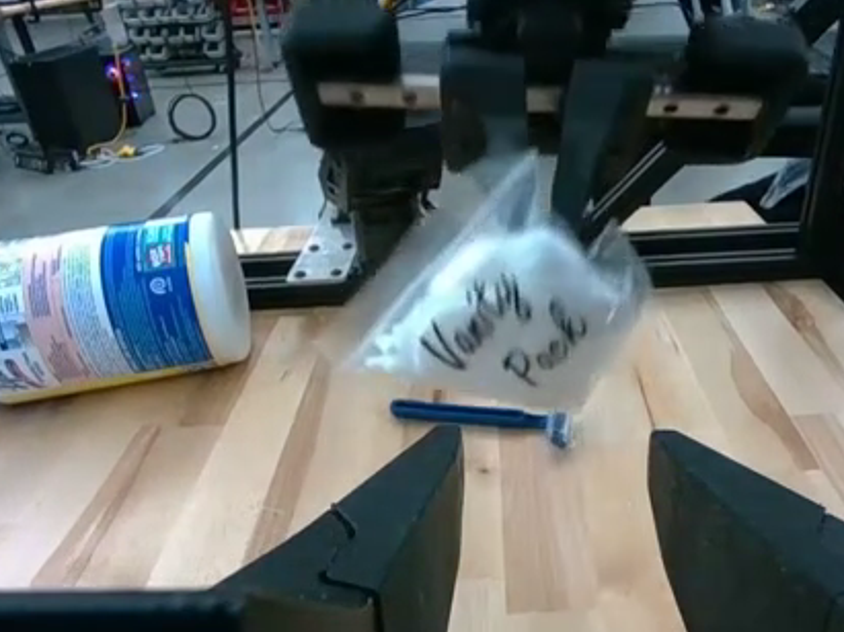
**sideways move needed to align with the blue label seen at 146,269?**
left: 9.1 inches

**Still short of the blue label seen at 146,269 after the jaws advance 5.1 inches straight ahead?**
yes

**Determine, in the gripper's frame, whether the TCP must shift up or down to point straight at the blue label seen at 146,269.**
down

